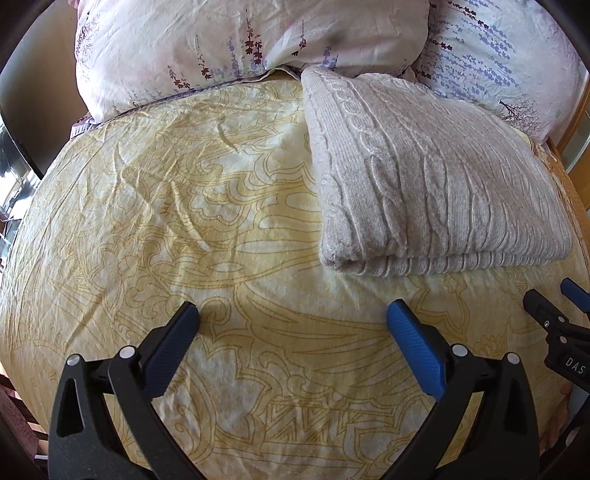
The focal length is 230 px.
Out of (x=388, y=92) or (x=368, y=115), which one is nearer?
(x=368, y=115)

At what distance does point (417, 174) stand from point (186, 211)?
0.463ft

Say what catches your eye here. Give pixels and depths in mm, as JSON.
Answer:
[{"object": "yellow patterned cover", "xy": [184, 222], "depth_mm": 137}, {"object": "folded sweater", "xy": [424, 177], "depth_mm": 94}]

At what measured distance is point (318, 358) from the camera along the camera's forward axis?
0.322ft

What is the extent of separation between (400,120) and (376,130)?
0.95 inches

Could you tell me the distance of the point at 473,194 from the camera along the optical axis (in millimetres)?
88

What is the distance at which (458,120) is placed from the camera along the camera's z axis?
0.417ft

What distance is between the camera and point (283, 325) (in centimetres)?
10.6

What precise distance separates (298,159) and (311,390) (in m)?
0.149

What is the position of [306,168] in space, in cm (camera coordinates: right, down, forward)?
(0.9, -5.3, 15.7)

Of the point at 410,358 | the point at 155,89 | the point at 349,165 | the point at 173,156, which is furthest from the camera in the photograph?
the point at 155,89

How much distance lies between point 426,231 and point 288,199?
0.277ft

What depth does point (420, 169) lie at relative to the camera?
0.093m

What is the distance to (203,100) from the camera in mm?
223

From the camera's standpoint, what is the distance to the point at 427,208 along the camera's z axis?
3.74 inches

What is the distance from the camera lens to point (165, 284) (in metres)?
0.115

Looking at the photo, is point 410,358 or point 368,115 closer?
point 410,358

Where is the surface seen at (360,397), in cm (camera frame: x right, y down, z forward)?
(3.3, 7.6, 8.8)
